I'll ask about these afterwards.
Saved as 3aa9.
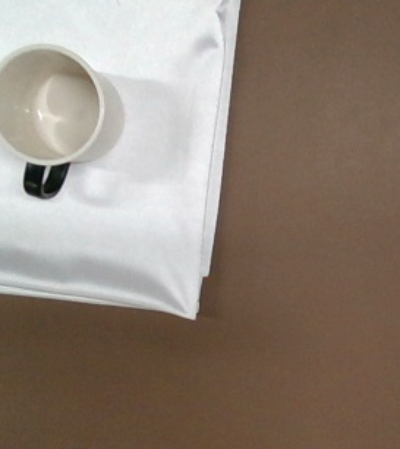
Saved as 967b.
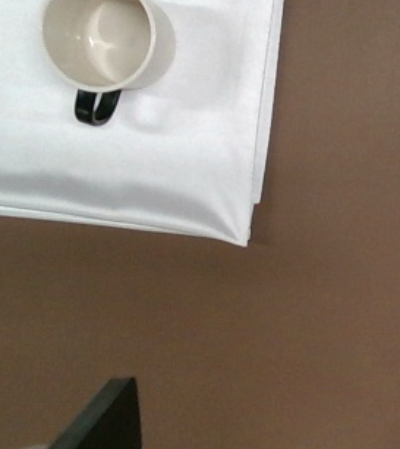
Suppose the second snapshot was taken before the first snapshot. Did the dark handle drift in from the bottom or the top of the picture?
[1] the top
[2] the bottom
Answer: [1] the top
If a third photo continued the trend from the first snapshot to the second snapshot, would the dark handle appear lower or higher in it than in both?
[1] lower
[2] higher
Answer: [2] higher
